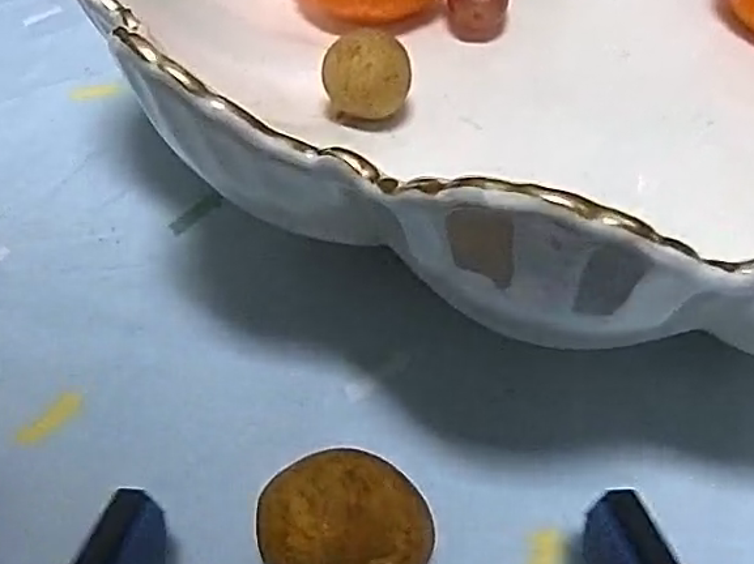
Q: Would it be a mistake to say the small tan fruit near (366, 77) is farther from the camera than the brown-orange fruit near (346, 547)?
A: no
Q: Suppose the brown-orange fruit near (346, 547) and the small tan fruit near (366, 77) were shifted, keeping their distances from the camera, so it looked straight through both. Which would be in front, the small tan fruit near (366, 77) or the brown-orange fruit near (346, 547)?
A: the brown-orange fruit
